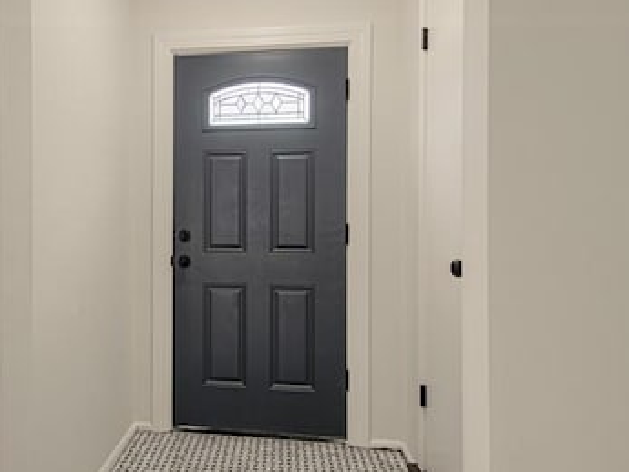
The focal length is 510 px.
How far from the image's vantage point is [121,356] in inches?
93.3

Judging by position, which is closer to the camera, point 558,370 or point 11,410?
point 11,410

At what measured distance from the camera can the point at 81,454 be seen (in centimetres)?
185

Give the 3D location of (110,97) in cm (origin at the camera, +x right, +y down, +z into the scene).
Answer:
(-93, -63, 215)

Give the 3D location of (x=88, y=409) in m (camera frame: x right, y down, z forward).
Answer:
(-0.91, 0.70, 1.94)

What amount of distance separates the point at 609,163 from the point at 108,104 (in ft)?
6.11

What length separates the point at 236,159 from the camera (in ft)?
8.31

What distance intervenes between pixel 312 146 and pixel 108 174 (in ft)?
3.29

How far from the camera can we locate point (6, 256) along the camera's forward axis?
88 centimetres

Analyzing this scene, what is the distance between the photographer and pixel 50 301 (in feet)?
5.18

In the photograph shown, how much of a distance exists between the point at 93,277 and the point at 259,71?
1.30 meters

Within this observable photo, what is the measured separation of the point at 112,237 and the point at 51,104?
803mm

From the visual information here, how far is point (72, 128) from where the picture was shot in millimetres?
1736

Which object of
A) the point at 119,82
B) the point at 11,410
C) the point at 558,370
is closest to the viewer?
the point at 11,410

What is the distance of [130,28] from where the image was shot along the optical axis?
2417 mm

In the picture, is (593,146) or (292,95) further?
(292,95)

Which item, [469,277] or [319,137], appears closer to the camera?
[469,277]

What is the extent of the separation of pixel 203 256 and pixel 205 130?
0.65 meters

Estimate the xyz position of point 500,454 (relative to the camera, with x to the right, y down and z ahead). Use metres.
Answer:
(0.34, 0.41, 1.08)

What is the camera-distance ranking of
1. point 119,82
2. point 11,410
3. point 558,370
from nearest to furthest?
point 11,410
point 558,370
point 119,82

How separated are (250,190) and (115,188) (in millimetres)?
674

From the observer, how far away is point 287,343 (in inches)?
103

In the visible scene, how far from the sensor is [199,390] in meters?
2.61
